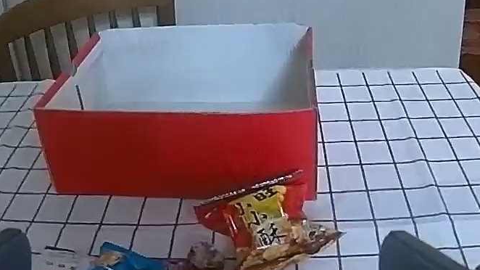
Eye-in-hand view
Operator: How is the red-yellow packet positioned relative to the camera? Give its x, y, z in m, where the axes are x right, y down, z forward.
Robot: (0.046, 0.096, 0.426)
